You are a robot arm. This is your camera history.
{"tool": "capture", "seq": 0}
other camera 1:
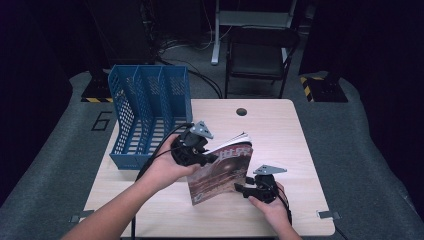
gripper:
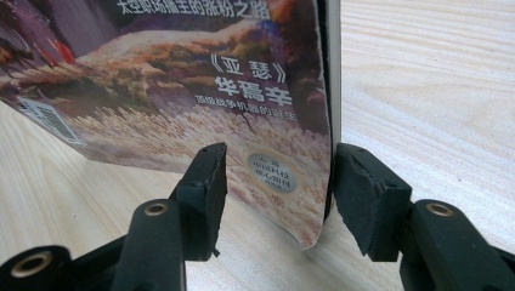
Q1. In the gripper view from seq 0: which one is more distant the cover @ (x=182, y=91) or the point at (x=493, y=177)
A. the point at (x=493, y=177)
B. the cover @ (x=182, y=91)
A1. A. the point at (x=493, y=177)

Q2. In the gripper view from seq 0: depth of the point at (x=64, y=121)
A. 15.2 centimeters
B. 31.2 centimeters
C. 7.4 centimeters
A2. A. 15.2 centimeters

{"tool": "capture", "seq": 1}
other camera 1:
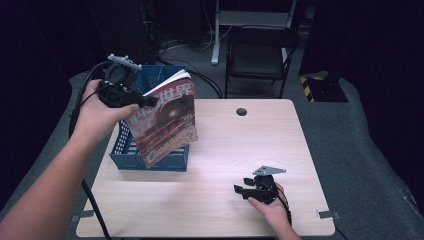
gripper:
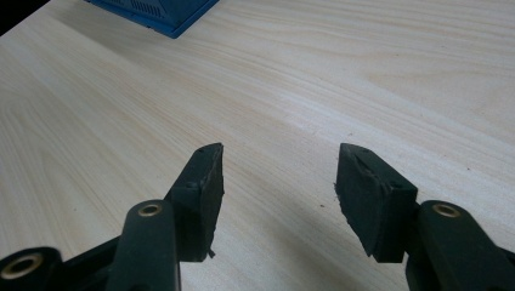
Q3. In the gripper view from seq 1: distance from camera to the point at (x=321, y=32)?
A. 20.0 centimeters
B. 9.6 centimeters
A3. A. 20.0 centimeters

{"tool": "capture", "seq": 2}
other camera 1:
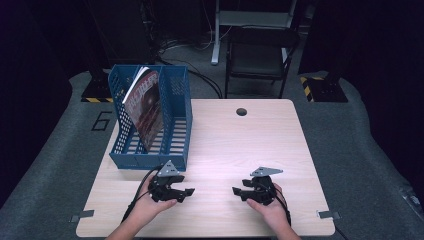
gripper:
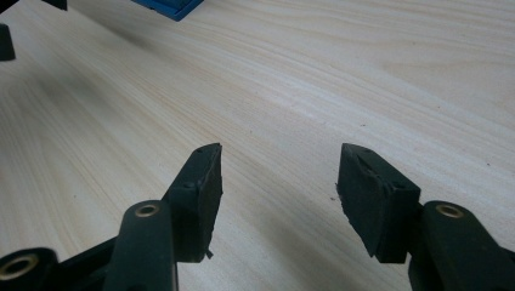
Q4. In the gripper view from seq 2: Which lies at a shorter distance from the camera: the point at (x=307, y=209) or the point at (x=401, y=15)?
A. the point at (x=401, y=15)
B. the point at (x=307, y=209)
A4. B. the point at (x=307, y=209)

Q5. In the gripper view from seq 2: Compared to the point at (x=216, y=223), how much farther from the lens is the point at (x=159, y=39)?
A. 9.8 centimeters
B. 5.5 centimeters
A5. A. 9.8 centimeters

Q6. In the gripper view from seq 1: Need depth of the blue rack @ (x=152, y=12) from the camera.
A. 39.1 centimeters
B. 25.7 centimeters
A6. B. 25.7 centimeters

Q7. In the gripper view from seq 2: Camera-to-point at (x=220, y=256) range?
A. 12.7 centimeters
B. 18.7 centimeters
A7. A. 12.7 centimeters

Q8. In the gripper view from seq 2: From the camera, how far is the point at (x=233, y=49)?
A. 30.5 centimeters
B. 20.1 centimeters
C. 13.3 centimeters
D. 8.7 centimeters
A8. B. 20.1 centimeters

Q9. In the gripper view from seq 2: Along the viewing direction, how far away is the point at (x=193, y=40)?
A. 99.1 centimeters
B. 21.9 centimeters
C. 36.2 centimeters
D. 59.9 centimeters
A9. B. 21.9 centimeters

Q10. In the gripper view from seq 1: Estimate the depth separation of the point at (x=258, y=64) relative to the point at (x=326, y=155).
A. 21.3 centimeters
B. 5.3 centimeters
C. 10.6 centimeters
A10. B. 5.3 centimeters

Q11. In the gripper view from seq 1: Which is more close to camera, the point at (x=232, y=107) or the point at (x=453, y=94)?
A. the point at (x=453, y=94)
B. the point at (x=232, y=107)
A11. A. the point at (x=453, y=94)

